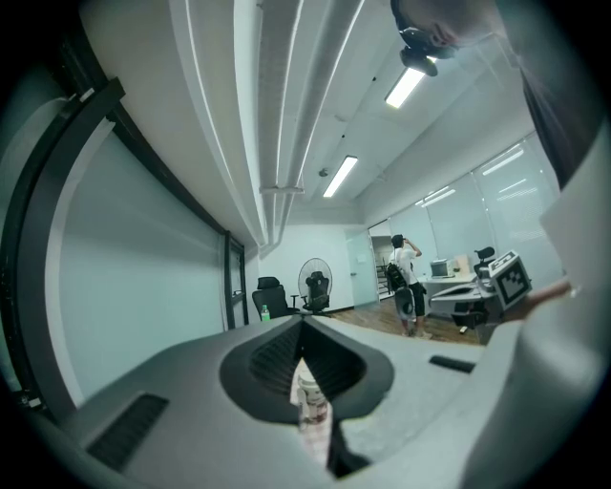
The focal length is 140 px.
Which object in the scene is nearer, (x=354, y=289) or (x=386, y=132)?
(x=386, y=132)

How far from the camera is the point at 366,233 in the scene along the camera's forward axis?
4.078 metres

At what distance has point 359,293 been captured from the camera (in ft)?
11.906

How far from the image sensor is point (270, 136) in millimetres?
713

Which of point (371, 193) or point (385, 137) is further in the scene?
point (371, 193)

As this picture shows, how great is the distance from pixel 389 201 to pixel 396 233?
32.15 inches

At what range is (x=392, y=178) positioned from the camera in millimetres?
2902

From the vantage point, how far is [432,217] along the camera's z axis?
6.991 ft

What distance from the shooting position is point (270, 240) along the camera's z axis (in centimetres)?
316.3

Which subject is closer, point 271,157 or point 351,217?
point 271,157

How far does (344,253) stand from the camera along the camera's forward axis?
3862 millimetres

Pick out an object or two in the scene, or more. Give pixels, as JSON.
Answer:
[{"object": "jar", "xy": [311, 395]}]

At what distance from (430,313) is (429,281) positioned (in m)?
0.793

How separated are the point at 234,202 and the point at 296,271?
269.6 centimetres

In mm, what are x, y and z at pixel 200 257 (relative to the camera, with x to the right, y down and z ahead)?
(-877, 110, 1062)

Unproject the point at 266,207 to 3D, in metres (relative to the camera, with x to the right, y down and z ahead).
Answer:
(-0.436, -0.431, 1.634)

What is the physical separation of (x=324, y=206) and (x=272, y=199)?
2.819 m

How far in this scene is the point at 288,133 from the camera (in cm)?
182.6
